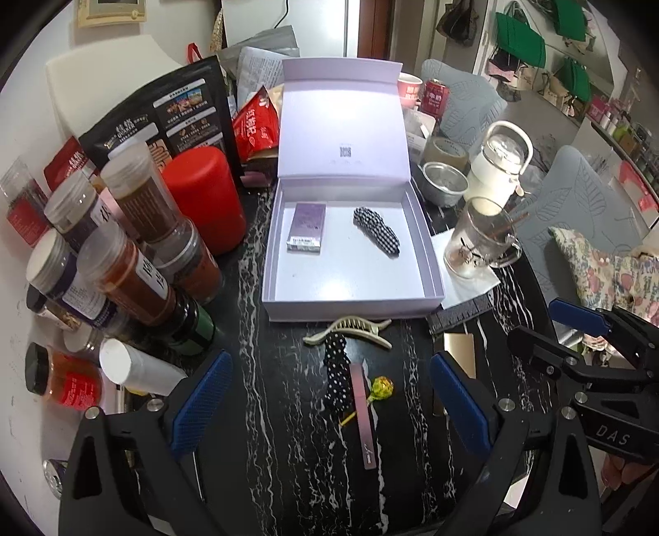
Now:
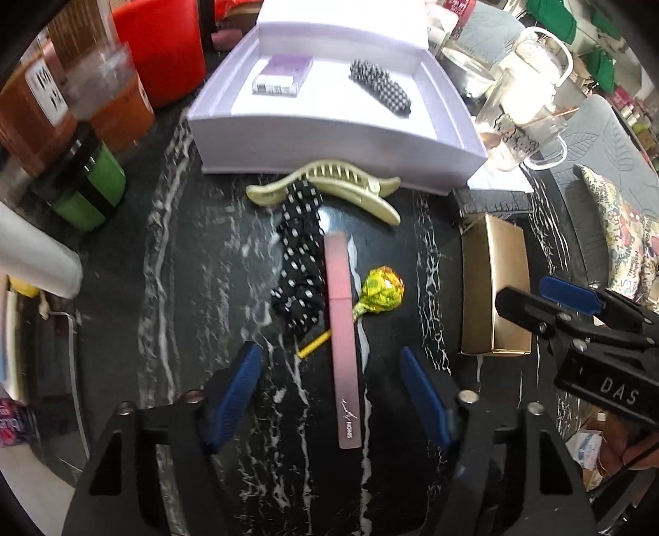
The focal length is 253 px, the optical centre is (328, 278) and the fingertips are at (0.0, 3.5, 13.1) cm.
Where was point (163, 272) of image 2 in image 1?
[257, 385]
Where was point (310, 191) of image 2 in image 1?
[339, 340]
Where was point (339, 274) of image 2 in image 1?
[358, 384]
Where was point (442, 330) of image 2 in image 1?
[420, 403]
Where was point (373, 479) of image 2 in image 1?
[386, 488]
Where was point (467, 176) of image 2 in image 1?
[434, 307]
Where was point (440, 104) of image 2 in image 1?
[420, 245]
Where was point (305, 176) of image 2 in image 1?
[335, 328]
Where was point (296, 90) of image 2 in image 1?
[318, 246]
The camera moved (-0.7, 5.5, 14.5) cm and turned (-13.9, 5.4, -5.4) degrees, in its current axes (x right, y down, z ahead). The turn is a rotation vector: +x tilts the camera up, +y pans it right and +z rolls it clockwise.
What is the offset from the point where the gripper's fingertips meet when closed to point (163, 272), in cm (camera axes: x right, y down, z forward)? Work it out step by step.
Same point in image 1: (257, 385)
Lens distortion: too large to triangulate
Depth ≈ 15.1 cm
Right of the camera ≈ -11.6 cm
Down from the camera ≈ -0.5 cm
Offset = (right, down, depth) − fingertips = (-11.6, -0.5, 15.1) − (0.0, 3.5, 13.1) = (-11.6, -4.0, 2.0) cm
Between the fingers? no
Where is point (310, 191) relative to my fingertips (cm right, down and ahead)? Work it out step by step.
Same point in image 1: (339, 340)
Lens distortion: small
Corrected for the turn = (339, 340) rotated by (13.9, -5.4, 5.4) degrees = (312, 277)
Parallax in y = 277 − 191 = 86 px
Pixels from centre = 277 − 278 = -1 px
Depth = (focal length × move down − pixels from centre × move ahead) ÷ parallax = (253 × 5.5 − (-1) × 14.5) ÷ 86 = (1391.5 − (-14.5)) ÷ 86 = 1406 ÷ 86 = 16.3 cm
Right of the camera ≈ -1.2 cm
Down from the camera ≈ -5.8 cm
Offset = (right, down, depth) − fingertips = (-1.2, -5.8, 16.3) − (0.0, 3.5, 13.1) = (-1.2, -9.3, 3.2) cm
Between the fingers? no
